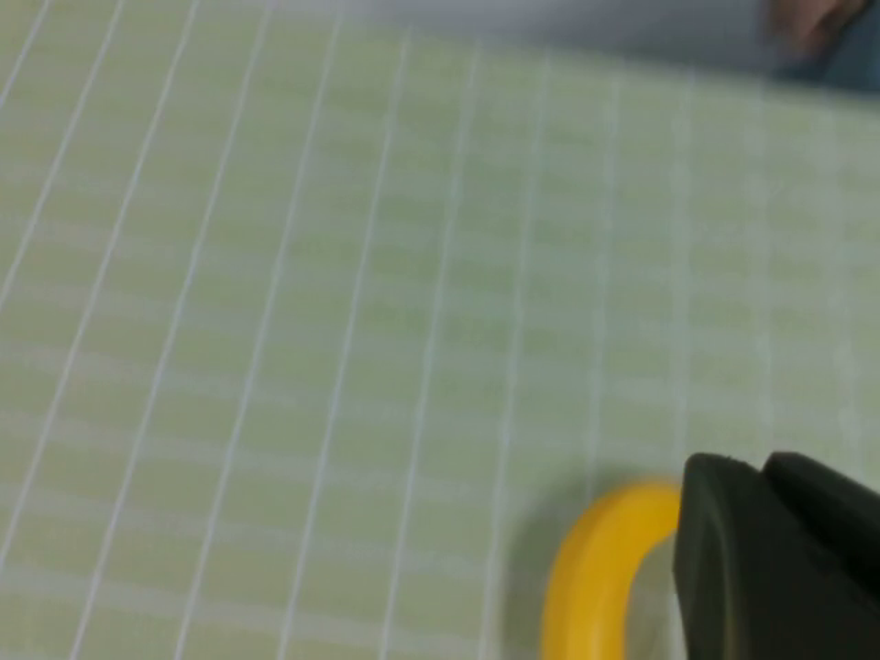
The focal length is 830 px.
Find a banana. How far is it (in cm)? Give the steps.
Position in the image: (591, 579)
Edge pixels: (558, 550), (633, 580)
Apparent span = √((633 - 558)² + (580 - 550)²) = 81 px
Real span ≈ 3.8 cm
Distance from the camera = focal length × real span / apparent span = 830 × 3.8 / 81 = 38.9 cm
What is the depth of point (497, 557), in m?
0.434
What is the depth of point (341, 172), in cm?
53.0
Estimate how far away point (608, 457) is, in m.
0.459
